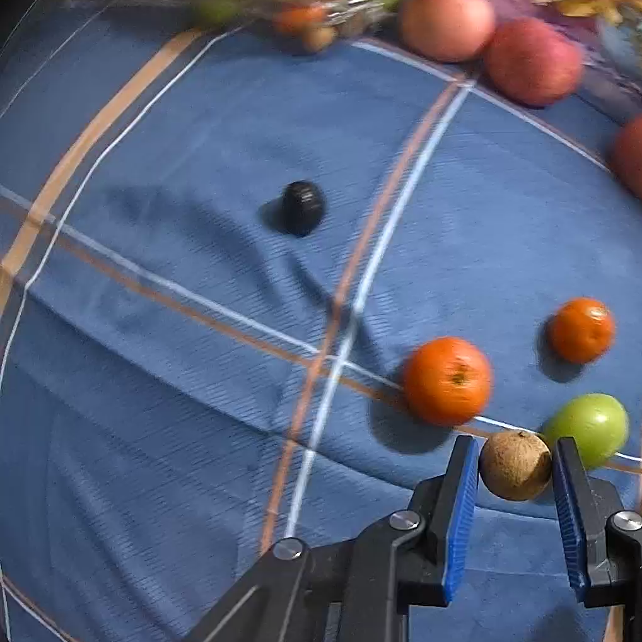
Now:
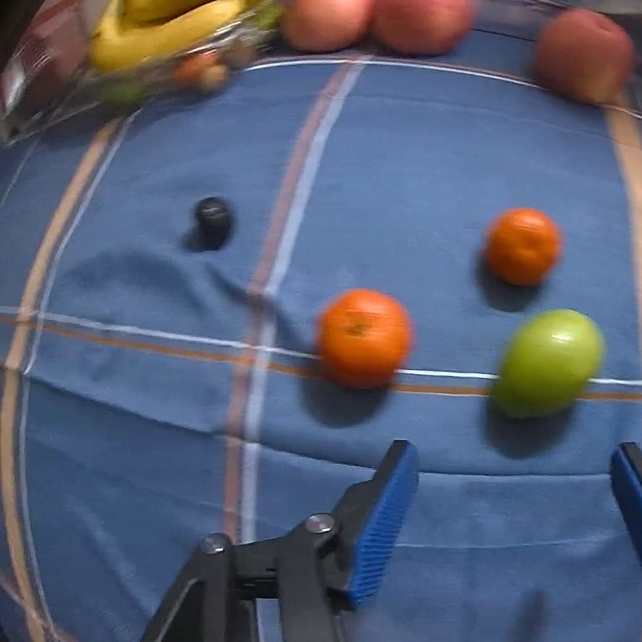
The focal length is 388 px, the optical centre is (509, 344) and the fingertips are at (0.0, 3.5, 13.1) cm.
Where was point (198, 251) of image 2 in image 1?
[277, 231]
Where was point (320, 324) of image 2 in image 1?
[405, 355]
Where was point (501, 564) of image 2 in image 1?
[509, 588]
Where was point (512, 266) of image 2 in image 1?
[575, 348]
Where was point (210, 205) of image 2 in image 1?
[305, 190]
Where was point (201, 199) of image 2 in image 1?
[294, 179]
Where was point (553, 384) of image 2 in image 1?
[586, 454]
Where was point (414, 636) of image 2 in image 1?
[429, 641]
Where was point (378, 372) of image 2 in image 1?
[462, 417]
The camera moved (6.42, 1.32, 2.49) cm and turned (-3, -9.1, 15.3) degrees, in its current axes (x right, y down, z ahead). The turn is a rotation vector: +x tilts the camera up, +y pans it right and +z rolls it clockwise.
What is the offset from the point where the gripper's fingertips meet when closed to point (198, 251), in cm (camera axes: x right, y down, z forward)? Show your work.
Same point in image 1: (277, 231)
Lens distortion: too large to triangulate
Depth by eye ≈ 15.1 cm
Right of the camera ≈ -16.4 cm
Down from the camera ≈ -4.9 cm
From the fingertips = (right, down, depth) - fingertips = (-16.4, -4.9, 15.1) - (0.0, 3.5, 13.1) = (-16.4, -8.4, 2.0) cm
Is that point where the fingertips would close? no
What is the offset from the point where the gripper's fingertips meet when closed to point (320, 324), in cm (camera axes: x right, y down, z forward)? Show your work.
Same point in image 1: (405, 355)
Lens distortion: too large to triangulate
Depth by eye ≈ 14.0 cm
Right of the camera ≈ -7.5 cm
Down from the camera ≈ -0.8 cm
From the fingertips = (right, down, depth) - fingertips = (-7.5, -0.8, 14.0) - (0.0, 3.5, 13.1) = (-7.5, -4.3, 0.9) cm
Is that point where the fingertips would close? no
